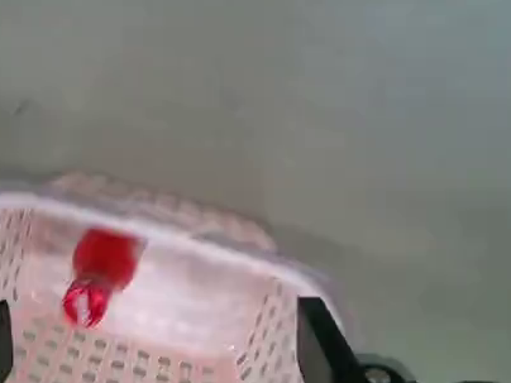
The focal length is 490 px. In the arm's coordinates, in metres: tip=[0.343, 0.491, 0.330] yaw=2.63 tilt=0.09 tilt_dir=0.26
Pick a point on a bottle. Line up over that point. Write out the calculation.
Bottle: pixel (105, 254)
Going straight down, the gripper lands at: (198, 127)
Gap right in the image ≈ -0.076 m
Gap up in the image ≈ -0.095 m
Image right, in the arm's axes = (cos(yaw), sin(yaw)) = (cos(2.63), sin(2.63)) = (-0.872, 0.490)
Image up, in the arm's axes = (-sin(yaw), cos(yaw)) = (-0.490, -0.872)
Move = gap right * image right + gap up * image up = -0.076 * (-0.872, 0.490) + (-0.095) * (-0.490, -0.872) = (0.113, 0.046) m
Goal = tip + move = (0.343, 0.491) + (0.113, 0.046) = (0.456, 0.537) m
Length of the move = sqrt(0.113^2 + 0.046^2) = 0.122 m
Lined up before the move (within 0.02 m)? 0.122 >= 0.02, so no
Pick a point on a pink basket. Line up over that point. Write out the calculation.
Pink basket: pixel (190, 349)
Going straight down, the gripper lands at: (198, 127)
Gap right in the image ≈ -0.009 m
Gap up in the image ≈ -0.235 m
Image right, in the arm's axes = (cos(yaw), sin(yaw)) = (cos(2.63), sin(2.63)) = (-0.872, 0.490)
Image up, in the arm's axes = (-sin(yaw), cos(yaw)) = (-0.490, -0.872)
Move = gap right * image right + gap up * image up = -0.009 * (-0.872, 0.490) + (-0.235) * (-0.490, -0.872) = (0.123, 0.201) m
Goal = tip + move = (0.343, 0.491) + (0.123, 0.201) = (0.466, 0.692) m
Length of the move = sqrt(0.123^2 + 0.201^2) = 0.236 m
Lined up before the move (within 0.02 m)? 0.236 >= 0.02, so no
